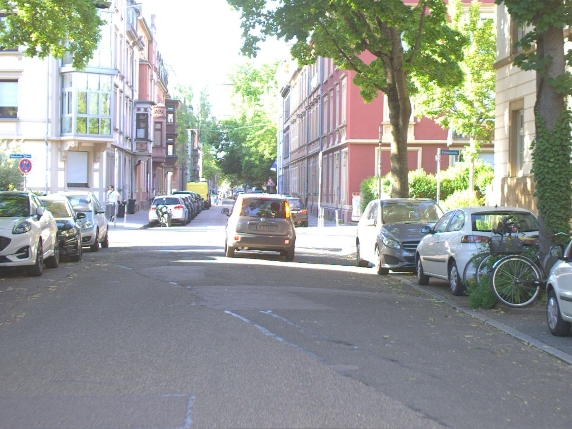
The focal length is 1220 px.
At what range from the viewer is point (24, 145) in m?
54.6

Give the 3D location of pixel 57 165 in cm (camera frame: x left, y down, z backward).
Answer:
(1119, -237, -6000)

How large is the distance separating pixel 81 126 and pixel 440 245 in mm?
41595

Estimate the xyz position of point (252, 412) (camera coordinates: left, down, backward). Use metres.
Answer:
(0.23, 1.36, -8.50)

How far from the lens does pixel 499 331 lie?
14.8 m

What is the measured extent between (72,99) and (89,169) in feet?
11.8

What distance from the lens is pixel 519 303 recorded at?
16.5m

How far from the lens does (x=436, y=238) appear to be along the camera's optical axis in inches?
860

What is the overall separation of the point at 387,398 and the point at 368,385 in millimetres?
649

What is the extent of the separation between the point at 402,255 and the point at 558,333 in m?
10.4

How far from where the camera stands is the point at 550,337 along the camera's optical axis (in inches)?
555

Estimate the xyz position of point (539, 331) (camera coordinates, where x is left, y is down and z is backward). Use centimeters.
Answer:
(-305, 140, -1475)

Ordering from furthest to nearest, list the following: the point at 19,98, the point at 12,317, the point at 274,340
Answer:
the point at 19,98, the point at 12,317, the point at 274,340

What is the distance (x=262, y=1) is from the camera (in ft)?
113

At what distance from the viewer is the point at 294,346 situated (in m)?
12.0

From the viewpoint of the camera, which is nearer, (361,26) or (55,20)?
(361,26)

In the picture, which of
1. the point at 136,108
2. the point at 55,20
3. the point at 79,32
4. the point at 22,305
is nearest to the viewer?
the point at 22,305

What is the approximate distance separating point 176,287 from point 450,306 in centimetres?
420

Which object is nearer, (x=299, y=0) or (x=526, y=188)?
(x=526, y=188)

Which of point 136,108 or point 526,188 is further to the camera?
point 136,108

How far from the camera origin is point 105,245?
31737 millimetres

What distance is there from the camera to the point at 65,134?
5985 centimetres

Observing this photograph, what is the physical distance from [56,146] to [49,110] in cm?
175
